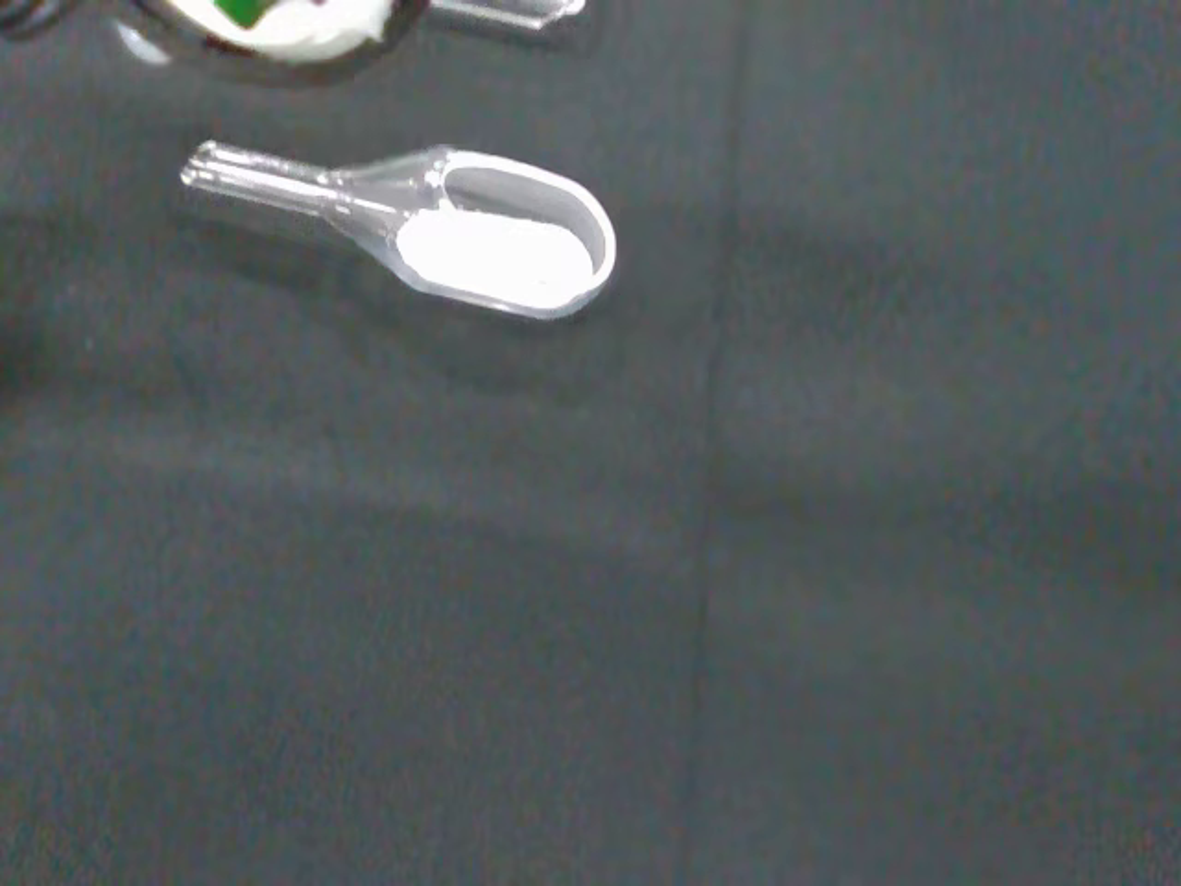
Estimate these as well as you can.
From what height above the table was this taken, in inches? 9.3 inches
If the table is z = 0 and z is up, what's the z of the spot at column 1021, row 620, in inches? 0.0 inches
